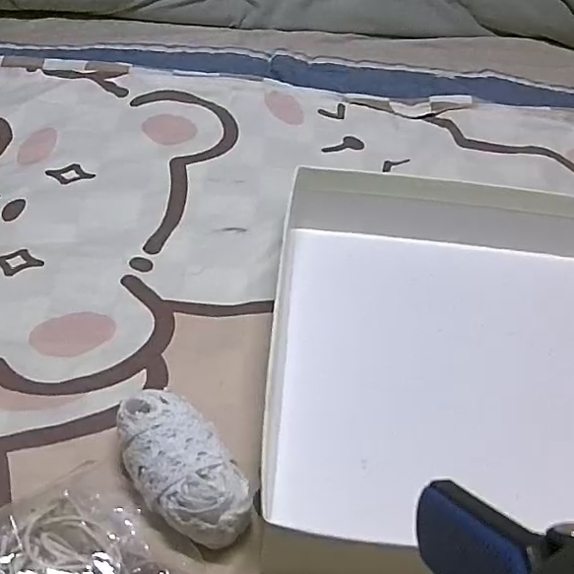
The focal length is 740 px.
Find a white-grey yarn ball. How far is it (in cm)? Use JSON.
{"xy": [178, 459], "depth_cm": 31.8}
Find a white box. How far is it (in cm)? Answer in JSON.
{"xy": [566, 357], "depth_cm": 40.4}
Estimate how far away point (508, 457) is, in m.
0.356
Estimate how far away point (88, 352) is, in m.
0.410
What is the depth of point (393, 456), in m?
0.360
